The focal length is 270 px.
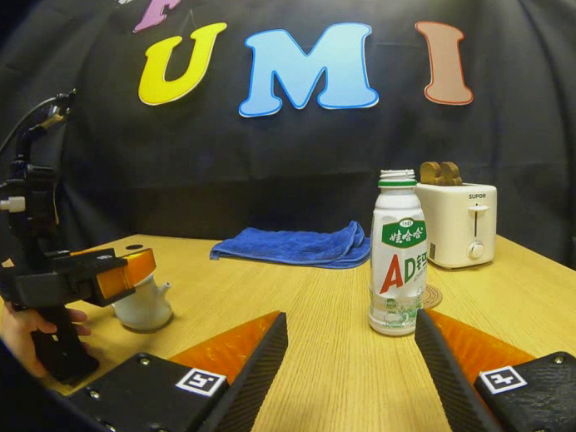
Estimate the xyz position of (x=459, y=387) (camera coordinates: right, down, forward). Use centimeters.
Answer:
(5.7, 7.5, 6.3)

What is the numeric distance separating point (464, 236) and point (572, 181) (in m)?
0.414

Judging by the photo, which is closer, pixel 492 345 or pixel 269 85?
pixel 492 345

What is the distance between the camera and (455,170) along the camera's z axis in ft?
1.332

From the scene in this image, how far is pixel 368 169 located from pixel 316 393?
511mm

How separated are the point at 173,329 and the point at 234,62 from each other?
0.671m

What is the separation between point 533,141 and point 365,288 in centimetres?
58.9

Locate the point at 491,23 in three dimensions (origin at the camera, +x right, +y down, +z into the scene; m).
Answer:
(0.537, -0.639, 0.392)

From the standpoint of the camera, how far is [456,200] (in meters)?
0.345

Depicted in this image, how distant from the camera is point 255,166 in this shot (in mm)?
621

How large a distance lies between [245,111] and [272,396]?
0.619 m

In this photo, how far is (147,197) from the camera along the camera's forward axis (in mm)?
731

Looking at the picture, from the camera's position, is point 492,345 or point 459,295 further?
point 459,295

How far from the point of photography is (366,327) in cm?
26.4

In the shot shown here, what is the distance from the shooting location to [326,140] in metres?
0.566

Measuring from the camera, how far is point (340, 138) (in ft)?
1.830

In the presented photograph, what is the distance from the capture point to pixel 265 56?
1.826 ft

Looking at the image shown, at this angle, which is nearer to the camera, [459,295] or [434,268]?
[459,295]

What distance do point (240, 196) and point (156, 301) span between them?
1.344ft

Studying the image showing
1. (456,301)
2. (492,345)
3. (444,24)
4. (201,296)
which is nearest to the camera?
(492,345)

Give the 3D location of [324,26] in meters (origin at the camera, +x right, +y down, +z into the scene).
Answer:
(0.057, -0.548, 0.515)

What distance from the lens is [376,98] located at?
1.696ft

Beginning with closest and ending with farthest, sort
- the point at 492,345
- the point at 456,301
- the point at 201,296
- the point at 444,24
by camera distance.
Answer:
1. the point at 492,345
2. the point at 456,301
3. the point at 201,296
4. the point at 444,24
